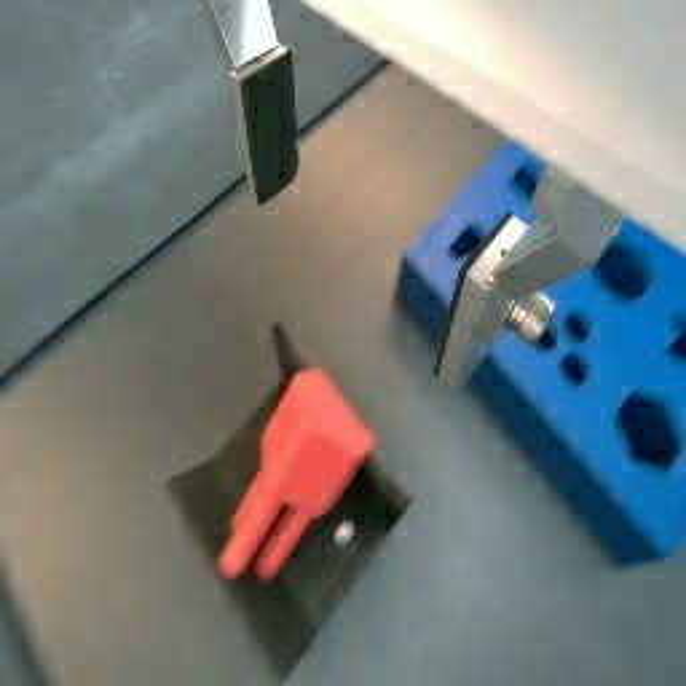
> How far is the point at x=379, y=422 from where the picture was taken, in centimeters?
33.1 centimeters.
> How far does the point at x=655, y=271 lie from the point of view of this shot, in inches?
12.7 inches.
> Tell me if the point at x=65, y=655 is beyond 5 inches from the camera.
Yes.
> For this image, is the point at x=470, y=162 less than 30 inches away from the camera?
Yes.
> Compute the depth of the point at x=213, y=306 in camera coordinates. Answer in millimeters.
363 millimeters.
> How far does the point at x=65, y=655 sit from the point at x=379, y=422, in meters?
0.247 meters.
